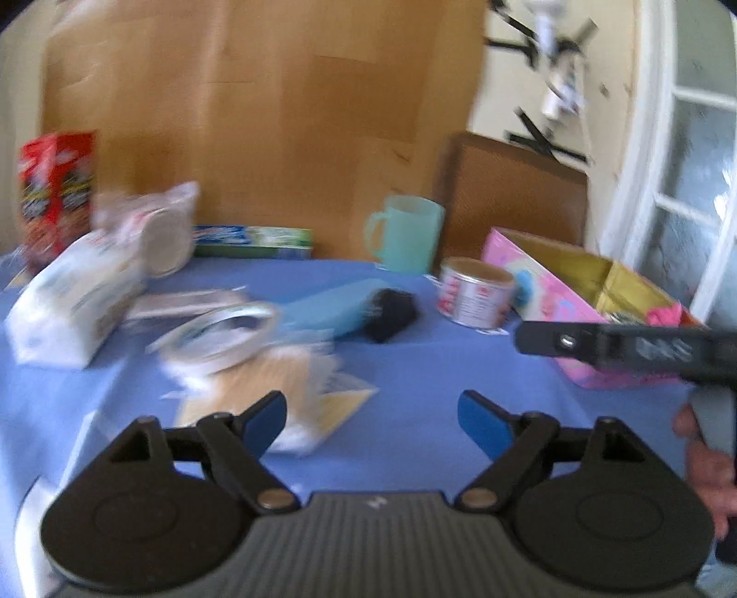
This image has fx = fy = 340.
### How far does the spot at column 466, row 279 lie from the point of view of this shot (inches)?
Approx. 13.5 inches.

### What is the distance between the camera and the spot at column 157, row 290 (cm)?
Approx. 31.9 centimeters.

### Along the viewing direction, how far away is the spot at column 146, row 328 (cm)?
Approx. 25.6 centimeters.

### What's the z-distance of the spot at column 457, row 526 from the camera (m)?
Approx. 0.052 meters.

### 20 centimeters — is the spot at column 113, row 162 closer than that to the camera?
No.

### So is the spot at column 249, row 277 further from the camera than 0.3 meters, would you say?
Yes.

